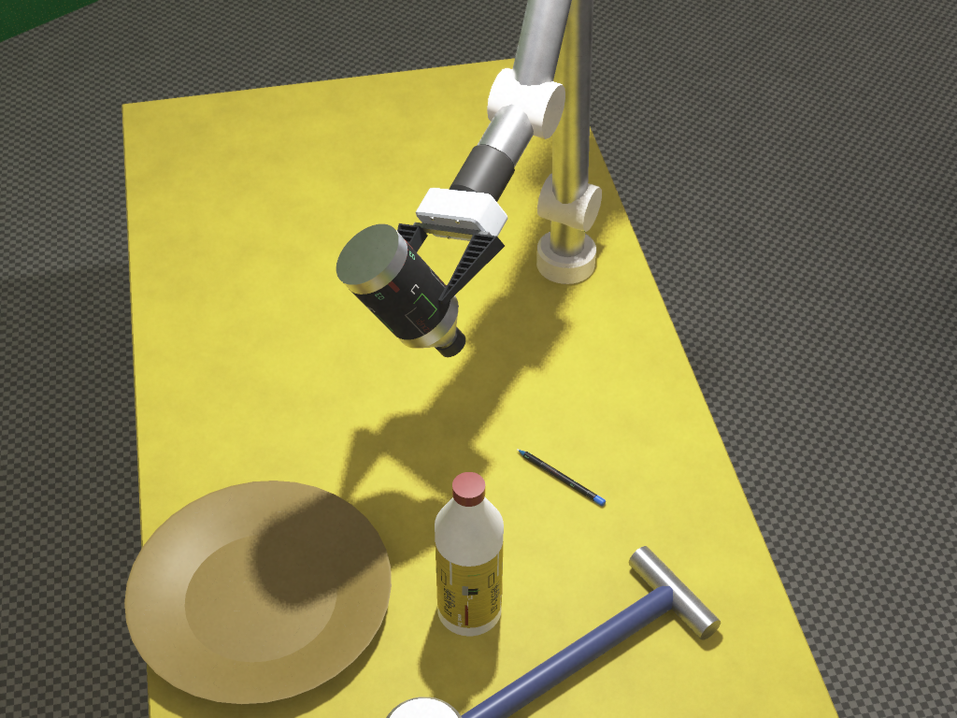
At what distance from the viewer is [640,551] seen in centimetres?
141.7

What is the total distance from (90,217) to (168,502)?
170.8 centimetres

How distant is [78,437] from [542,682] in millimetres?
1543

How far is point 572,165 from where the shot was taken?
1.596 meters

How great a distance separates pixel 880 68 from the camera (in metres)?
3.438

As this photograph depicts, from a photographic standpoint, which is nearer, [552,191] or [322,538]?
[322,538]

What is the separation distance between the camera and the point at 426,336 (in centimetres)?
130.4

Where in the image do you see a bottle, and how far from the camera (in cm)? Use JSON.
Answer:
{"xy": [469, 558], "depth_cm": 128.1}

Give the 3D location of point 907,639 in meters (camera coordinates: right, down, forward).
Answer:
(0.720, 0.469, 2.318)

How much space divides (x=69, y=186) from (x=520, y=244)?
66.14 inches

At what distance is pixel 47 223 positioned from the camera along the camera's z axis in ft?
9.954

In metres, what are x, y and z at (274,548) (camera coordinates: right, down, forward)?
(-0.214, 0.198, 1.446)

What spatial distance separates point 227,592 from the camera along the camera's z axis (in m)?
1.409

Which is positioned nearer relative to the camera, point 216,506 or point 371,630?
point 371,630

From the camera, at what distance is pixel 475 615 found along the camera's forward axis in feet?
4.435

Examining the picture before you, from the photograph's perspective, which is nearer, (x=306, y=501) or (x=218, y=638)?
(x=218, y=638)

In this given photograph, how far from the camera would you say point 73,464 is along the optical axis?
2.572 m

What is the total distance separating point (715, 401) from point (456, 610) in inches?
56.10
